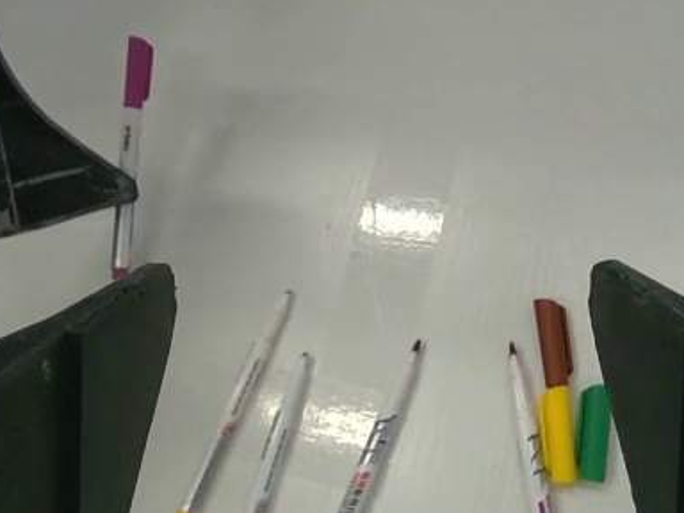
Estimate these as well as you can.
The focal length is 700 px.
> Estimate the camera's range to point (348, 2).
around 17.7 inches
> Camera distance of point (114, 506)?
around 4.8 inches
> Point (458, 399) is less than 8.6 inches from camera, true?
no
> distance from camera to point (310, 269)?
around 15.5 inches
